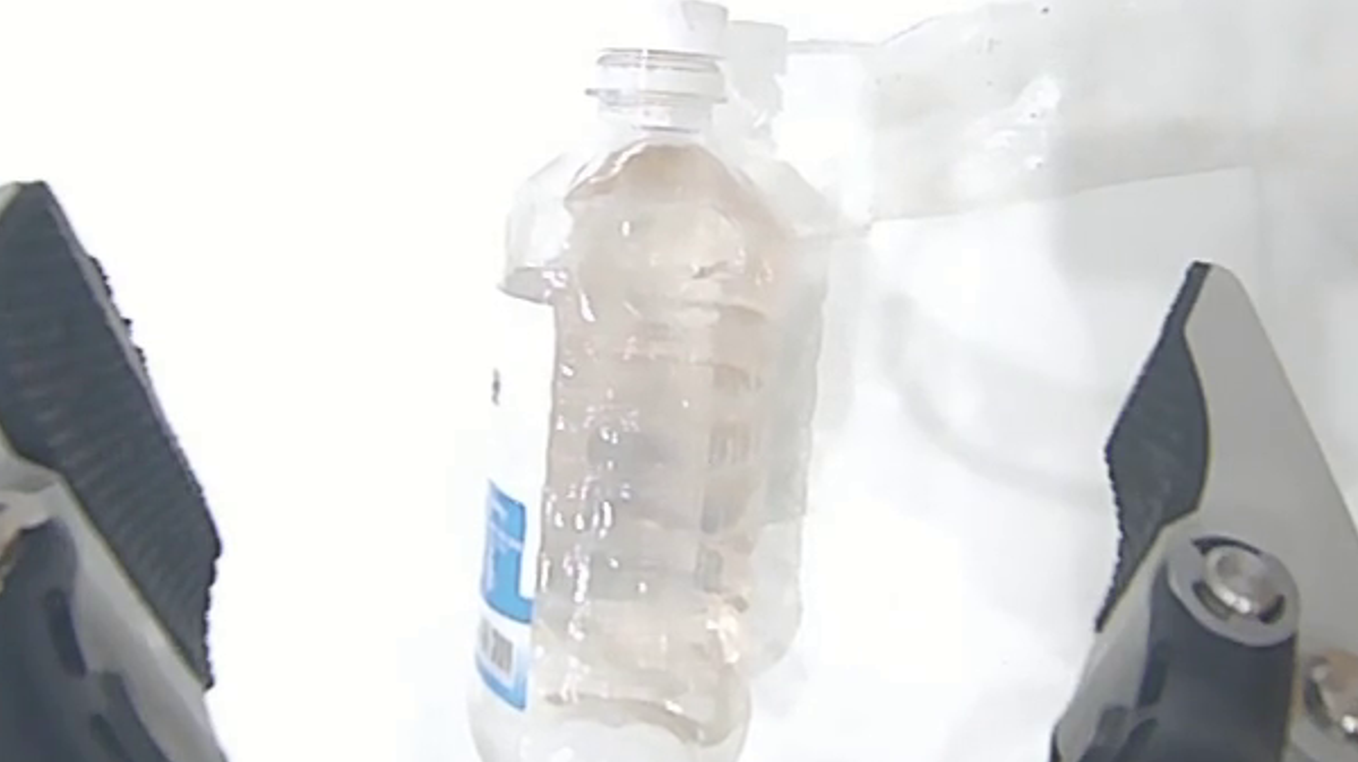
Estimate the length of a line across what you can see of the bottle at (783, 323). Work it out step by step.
Physical span: about 15.4 cm
Edge pixels: (772, 26), (796, 636)
Apparent span = sqrt((796 - 772)^2 + (636 - 26)^2) = 610 px
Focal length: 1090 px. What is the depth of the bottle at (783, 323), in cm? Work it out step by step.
Depth = focal length * physical span / apparent span = 1090 * 15.4 / 610 = 27.5 cm
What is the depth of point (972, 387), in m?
0.258
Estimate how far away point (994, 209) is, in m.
0.253
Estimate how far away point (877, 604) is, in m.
0.269
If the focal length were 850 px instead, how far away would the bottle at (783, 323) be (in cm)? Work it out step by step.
Depth = focal length * physical span / apparent span = 850 * 15.4 / 610 = 21.5 cm
